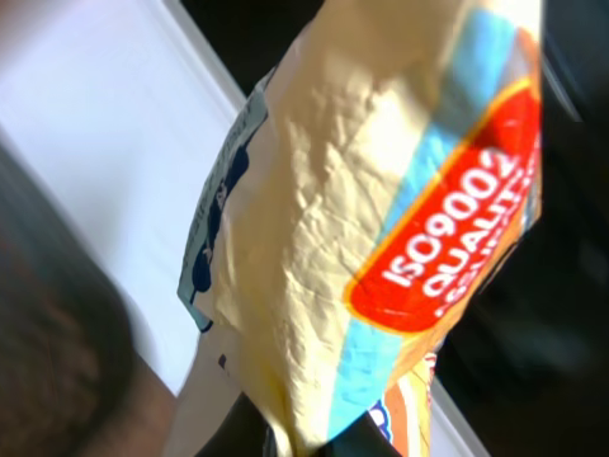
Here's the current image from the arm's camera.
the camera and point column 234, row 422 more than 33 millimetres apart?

Yes.

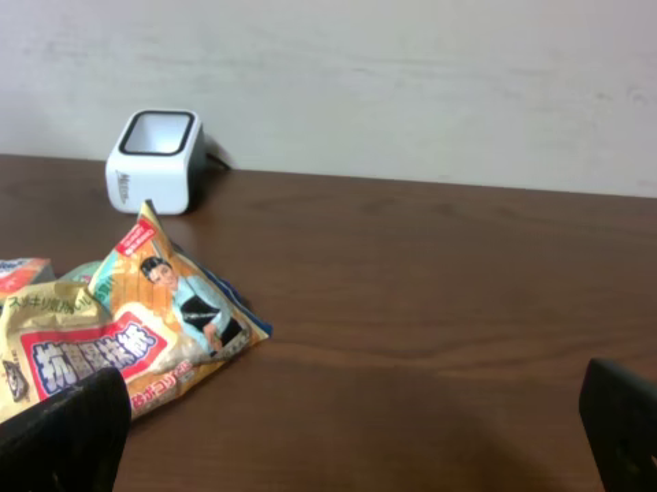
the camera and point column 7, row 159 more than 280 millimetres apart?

Yes.

